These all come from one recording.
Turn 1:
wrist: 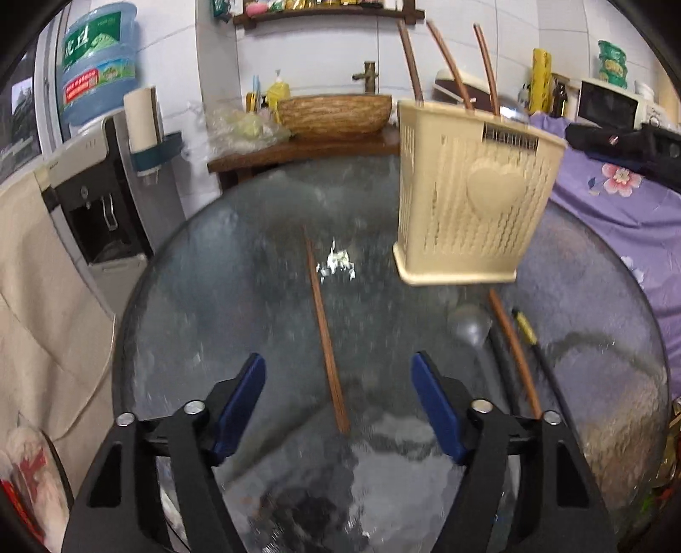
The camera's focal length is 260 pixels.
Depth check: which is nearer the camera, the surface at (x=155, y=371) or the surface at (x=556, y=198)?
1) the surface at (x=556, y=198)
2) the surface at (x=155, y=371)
2
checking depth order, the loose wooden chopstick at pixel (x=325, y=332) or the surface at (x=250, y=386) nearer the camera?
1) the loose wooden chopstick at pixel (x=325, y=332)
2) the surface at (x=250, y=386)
2
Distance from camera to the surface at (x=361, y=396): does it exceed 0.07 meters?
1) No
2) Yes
2
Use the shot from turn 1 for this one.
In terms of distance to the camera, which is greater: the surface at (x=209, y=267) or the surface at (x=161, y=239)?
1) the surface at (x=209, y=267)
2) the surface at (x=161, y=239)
2
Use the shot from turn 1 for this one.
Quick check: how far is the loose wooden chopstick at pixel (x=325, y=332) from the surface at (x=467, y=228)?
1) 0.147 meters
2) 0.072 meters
1
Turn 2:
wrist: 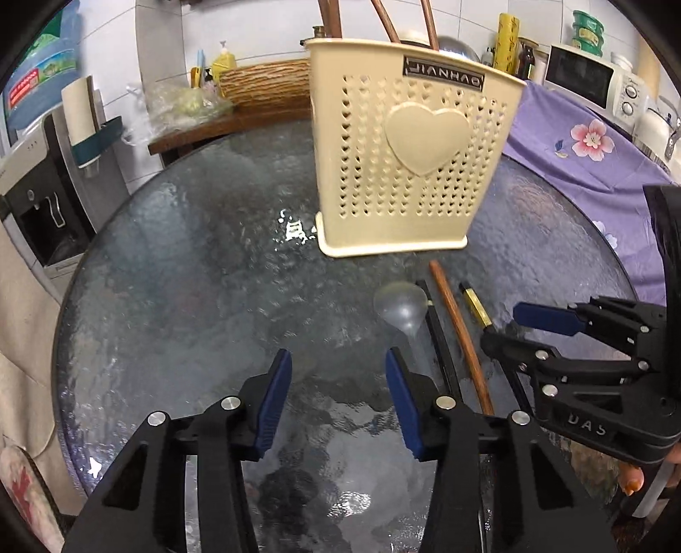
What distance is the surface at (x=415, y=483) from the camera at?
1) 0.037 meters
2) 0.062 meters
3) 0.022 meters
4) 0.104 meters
4
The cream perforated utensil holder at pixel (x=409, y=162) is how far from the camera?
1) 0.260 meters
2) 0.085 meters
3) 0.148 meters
3
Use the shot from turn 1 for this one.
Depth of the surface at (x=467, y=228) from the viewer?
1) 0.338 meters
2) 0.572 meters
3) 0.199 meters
3
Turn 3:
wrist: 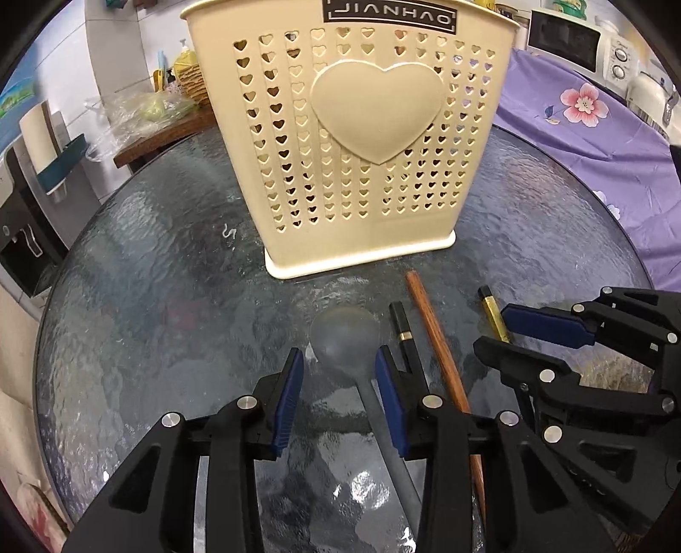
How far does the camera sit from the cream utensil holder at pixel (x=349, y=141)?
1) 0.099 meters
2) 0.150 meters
1
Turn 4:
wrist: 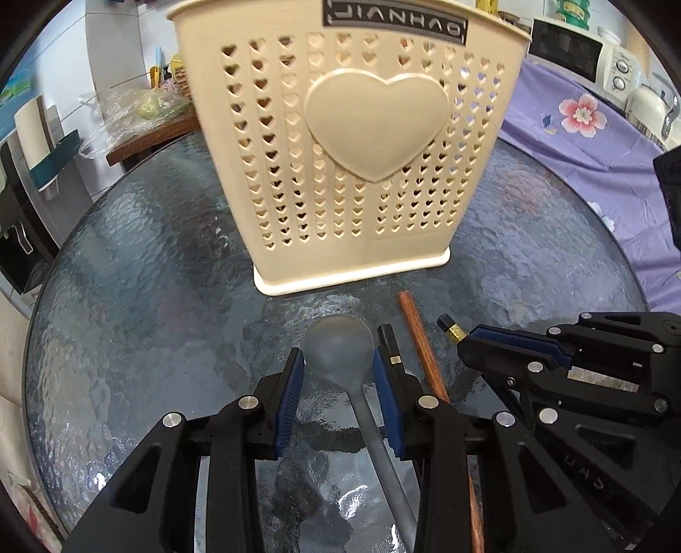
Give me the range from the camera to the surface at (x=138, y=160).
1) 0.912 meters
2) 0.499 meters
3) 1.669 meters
2
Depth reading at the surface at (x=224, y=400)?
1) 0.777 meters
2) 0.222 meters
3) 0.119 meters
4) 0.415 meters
3
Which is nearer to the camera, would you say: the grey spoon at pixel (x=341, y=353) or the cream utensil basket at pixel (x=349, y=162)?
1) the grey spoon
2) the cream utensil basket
2
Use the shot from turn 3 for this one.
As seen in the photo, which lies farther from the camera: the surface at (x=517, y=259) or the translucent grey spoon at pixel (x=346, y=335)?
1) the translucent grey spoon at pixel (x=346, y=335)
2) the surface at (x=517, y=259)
2
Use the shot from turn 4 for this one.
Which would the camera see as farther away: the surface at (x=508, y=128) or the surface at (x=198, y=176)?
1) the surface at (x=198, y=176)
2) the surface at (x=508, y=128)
2
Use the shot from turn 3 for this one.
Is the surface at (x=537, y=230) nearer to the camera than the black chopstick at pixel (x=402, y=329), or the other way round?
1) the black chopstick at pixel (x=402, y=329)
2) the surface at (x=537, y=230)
1
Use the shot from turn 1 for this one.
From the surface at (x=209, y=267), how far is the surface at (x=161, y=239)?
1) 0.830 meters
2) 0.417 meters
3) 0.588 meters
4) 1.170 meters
3
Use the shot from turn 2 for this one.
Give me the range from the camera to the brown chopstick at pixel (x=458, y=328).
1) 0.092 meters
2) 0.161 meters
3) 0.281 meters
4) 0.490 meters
2
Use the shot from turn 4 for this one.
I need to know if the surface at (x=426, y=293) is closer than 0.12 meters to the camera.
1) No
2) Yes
1
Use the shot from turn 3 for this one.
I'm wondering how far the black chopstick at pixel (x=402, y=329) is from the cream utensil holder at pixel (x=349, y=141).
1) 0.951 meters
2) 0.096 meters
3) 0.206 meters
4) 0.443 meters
2
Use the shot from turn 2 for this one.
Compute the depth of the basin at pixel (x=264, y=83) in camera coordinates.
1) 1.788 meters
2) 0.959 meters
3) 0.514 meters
3
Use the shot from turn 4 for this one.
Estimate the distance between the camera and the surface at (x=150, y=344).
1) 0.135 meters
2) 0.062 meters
1
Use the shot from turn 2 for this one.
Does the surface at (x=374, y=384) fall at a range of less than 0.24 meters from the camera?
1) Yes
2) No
1
